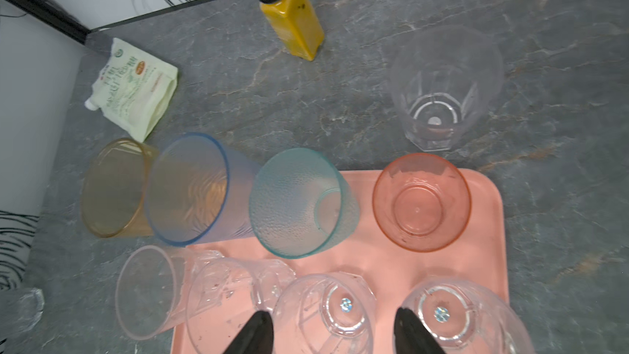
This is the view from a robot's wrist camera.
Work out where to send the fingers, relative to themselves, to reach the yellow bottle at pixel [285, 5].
left: 47 mm, up: 127 mm and forward: 259 mm
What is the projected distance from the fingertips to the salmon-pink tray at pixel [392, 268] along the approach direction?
134 mm
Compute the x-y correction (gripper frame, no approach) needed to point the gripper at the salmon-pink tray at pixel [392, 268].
right: 67 mm and down: 110 mm
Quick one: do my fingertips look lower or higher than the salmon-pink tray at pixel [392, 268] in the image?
lower
